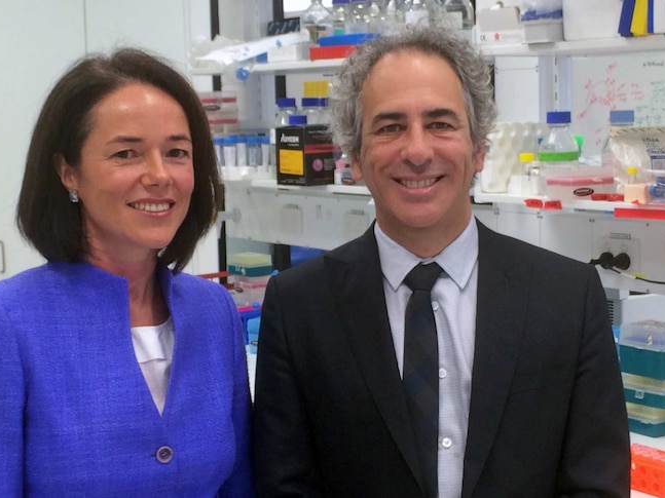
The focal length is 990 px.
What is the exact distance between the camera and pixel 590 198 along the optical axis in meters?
2.27

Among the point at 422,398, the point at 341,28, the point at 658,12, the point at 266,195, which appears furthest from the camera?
the point at 266,195

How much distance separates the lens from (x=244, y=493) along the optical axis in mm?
1666

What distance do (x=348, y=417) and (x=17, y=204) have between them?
0.63 meters

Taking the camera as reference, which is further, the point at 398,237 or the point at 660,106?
the point at 660,106

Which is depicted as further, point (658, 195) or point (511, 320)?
point (658, 195)

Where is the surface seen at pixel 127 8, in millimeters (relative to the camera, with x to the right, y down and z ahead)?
(-908, -1068, 4366)

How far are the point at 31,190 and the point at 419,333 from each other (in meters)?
0.65

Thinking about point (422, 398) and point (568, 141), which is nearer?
point (422, 398)

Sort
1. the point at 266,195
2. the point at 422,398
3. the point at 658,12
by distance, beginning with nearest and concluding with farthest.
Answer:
the point at 422,398, the point at 658,12, the point at 266,195

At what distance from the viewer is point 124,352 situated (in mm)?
1533

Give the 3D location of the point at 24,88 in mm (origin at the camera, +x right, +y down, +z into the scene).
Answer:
(-1296, -674, 4118)

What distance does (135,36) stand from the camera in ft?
14.4

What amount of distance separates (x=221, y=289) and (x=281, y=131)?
125cm

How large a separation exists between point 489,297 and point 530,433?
214mm

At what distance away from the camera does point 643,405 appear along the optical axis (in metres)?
2.23

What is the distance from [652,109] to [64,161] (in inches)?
87.0

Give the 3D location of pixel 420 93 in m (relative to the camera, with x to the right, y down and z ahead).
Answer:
(0.14, -0.24, 1.53)

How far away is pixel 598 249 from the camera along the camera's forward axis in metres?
2.51

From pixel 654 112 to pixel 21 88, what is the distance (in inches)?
99.0

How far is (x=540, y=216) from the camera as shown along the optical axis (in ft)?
8.60

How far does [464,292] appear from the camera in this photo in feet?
5.17

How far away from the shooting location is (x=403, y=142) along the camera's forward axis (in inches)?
60.0
